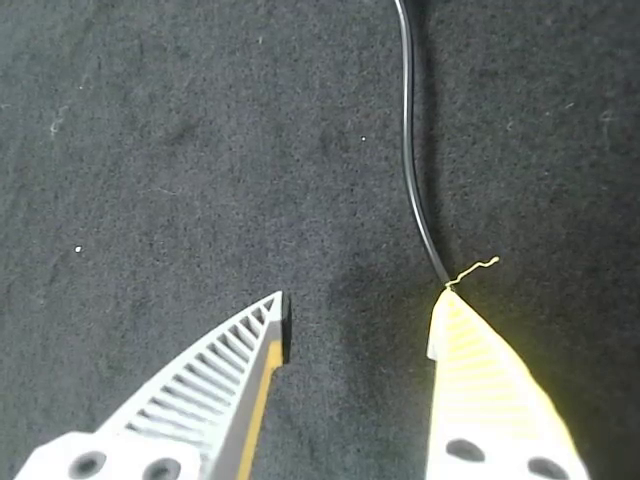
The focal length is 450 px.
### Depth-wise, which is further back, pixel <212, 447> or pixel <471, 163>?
Pixel <471, 163>

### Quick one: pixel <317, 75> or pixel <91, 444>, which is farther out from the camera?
Pixel <317, 75>

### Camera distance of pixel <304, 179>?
15.3 centimetres

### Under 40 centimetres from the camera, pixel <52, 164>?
Yes

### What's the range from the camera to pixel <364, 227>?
14.6 centimetres

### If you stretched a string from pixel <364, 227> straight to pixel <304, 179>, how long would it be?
2.6 centimetres

